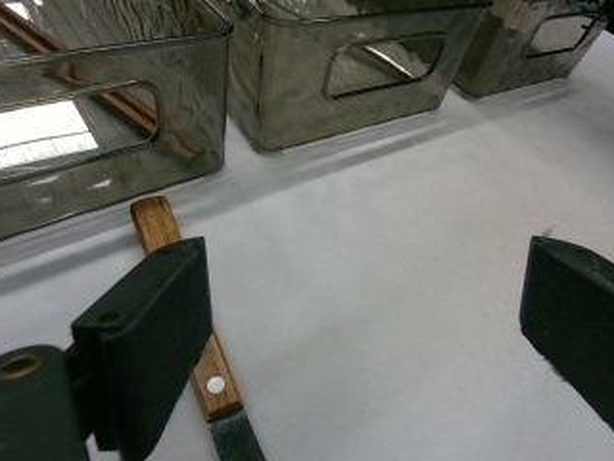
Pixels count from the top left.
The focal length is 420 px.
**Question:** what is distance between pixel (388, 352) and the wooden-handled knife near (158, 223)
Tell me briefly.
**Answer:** Going straight from pixel (388, 352) to the wooden-handled knife near (158, 223) covers 11.1 cm.

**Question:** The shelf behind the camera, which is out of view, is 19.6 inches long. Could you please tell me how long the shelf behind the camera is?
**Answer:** The shelf behind the camera is 19.6 inches long.

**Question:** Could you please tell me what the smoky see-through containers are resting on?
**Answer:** A white surface

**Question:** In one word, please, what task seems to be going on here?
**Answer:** Sorting

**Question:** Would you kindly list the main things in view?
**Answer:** Clear grey bins, wooden-handled utensil, brown sticks, black gripper fingers

